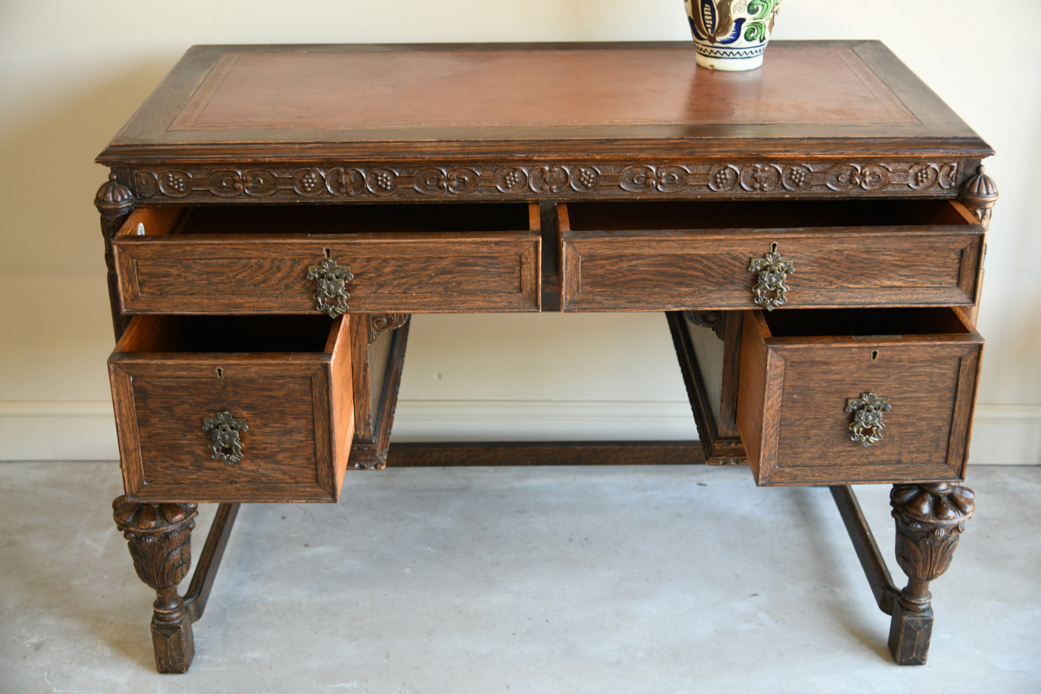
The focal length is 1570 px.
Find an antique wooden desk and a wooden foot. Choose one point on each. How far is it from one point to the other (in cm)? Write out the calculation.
Antique wooden desk: pixel (539, 217), depth ~ 208.5 cm
Wooden foot: pixel (923, 558), depth ~ 225.4 cm
Gap across the image ~ 72.8 cm
Depth gap = 225.4 - 208.5 = 16.9 cm
Total distance = sqrt(gap across the image**2 + depth gap**2) = sqrt(72.8**2 + 16.9**2) = 74.7 cm
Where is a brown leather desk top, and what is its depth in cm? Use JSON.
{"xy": [535, 103], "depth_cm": 222.3}
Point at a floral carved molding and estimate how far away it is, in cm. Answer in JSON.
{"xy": [546, 180], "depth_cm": 207.3}
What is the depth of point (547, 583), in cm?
251.3
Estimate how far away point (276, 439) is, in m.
2.098
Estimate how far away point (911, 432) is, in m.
2.126
